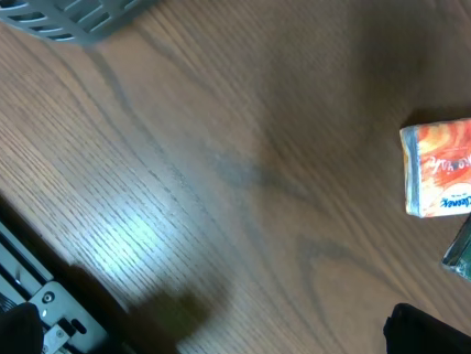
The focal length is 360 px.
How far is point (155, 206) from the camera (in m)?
0.316
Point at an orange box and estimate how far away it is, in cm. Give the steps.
Position in the image: (441, 145)
Edge pixels: (439, 124), (447, 214)
Apparent size = √((447 − 439)² + (214 − 124)²) = 90 px
Actual size ≈ 7.0 cm
Depth = focal length × actual size ÷ apparent size = 360 × 7.0 ÷ 90 = 28.0 cm
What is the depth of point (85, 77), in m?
0.311
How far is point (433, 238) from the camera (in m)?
0.308
